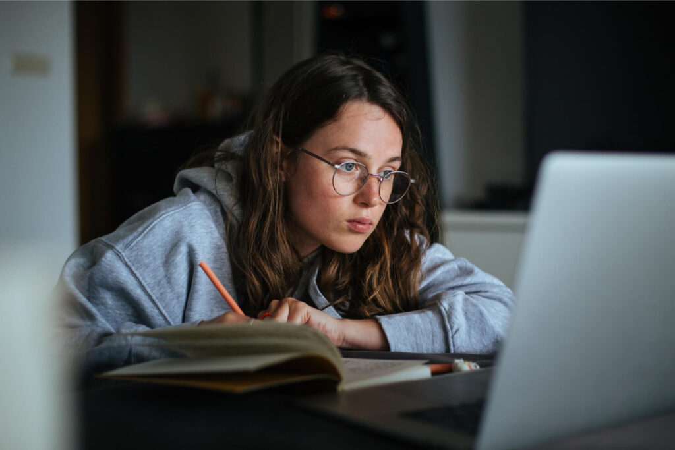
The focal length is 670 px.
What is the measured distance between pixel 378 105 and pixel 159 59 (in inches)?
174

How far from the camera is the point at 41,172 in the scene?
2.91 m

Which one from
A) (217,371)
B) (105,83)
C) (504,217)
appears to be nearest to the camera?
(217,371)

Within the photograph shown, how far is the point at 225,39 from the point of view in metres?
5.02

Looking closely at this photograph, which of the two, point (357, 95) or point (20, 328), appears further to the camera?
point (357, 95)

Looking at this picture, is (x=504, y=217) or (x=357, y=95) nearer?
(x=357, y=95)

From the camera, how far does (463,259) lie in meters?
1.34

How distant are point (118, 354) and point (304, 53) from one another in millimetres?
3632

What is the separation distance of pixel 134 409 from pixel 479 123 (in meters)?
3.28

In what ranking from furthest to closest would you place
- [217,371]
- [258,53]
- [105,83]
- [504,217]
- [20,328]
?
[105,83], [258,53], [504,217], [217,371], [20,328]

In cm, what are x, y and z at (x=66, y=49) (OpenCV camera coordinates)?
(-122, -79, 300)

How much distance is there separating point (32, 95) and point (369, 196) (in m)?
2.25

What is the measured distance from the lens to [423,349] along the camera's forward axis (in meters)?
0.99

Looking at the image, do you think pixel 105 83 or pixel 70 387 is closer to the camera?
pixel 70 387

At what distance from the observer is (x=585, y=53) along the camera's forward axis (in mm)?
3150

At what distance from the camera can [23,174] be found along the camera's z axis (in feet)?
9.36

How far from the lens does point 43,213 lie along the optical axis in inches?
114

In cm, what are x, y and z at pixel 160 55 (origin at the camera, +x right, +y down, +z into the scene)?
(-141, -136, 532)

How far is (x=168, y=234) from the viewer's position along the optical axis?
1.13m

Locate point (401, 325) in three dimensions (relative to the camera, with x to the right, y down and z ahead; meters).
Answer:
(0.10, 0.15, 1.01)

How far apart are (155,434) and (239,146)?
0.96 m

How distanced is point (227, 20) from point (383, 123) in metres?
4.05

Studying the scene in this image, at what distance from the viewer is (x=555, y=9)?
10.5 ft
